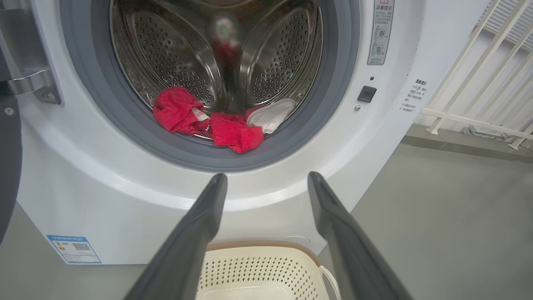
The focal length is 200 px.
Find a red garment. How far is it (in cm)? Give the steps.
Position in the image: (175, 116)
Endpoints: (159, 94), (200, 131)
Size in pixels = √((200 − 159)² + (131 − 94)²) = 55 px
Real size ≈ 9.7 cm
Depth = focal length × real size / size in pixels = 200 × 9.7 / 55 = 35.3 cm
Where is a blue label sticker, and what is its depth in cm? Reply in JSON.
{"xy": [73, 246], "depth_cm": 38.7}
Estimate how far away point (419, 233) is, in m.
0.732
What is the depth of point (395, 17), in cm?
24.4
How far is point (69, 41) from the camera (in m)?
0.210
